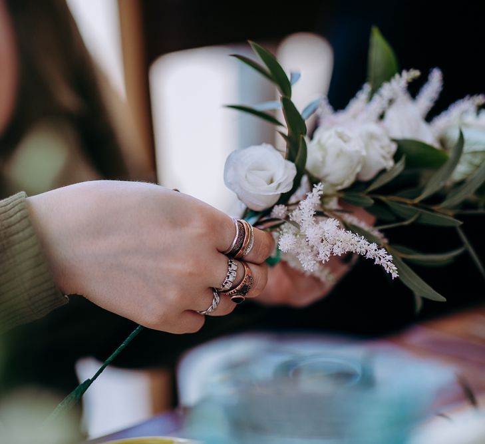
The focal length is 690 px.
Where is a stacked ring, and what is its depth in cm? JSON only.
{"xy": [241, 287], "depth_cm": 37.8}
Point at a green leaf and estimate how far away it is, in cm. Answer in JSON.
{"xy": [422, 215], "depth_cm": 44.1}
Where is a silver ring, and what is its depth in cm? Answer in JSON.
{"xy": [235, 237], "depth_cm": 37.2}
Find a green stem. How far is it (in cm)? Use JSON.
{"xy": [88, 381], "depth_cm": 37.1}
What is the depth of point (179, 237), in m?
0.352
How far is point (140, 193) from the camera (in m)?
0.353
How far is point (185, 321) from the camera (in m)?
0.379
